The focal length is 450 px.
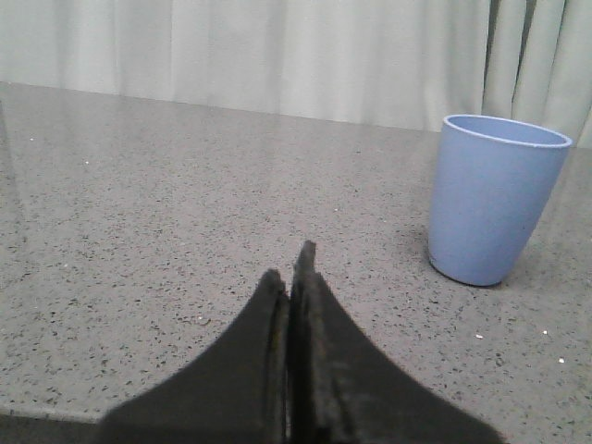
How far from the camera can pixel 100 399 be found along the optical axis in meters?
0.196

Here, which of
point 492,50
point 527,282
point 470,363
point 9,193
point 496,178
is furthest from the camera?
point 492,50

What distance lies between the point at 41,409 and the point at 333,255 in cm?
20.4

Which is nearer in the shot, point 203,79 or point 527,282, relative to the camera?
point 527,282

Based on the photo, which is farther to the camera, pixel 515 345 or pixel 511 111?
pixel 511 111

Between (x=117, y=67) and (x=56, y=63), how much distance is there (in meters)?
0.101

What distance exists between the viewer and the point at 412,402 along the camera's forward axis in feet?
0.214

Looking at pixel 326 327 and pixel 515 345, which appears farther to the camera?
pixel 515 345

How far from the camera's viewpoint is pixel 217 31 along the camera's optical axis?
2.384 feet

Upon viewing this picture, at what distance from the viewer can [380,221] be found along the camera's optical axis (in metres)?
0.404

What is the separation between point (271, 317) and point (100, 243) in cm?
25.8

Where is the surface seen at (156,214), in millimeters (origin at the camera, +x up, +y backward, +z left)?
(-10, -369, 114)

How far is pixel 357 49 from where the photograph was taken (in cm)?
74.3

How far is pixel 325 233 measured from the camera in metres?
0.370

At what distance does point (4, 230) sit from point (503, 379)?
32.9 cm

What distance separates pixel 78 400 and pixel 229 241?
6.33 inches

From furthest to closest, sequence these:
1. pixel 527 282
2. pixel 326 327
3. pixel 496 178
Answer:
pixel 527 282 > pixel 496 178 > pixel 326 327

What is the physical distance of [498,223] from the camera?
0.290 m

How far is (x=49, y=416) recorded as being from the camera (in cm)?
18.7

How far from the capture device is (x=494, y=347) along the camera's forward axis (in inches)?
10.19

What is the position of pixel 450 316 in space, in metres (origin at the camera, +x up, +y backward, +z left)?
(-0.071, -0.281, -0.094)

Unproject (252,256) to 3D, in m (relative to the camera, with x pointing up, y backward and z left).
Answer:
(-0.039, -0.323, 0.031)

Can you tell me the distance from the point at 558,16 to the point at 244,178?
594 millimetres
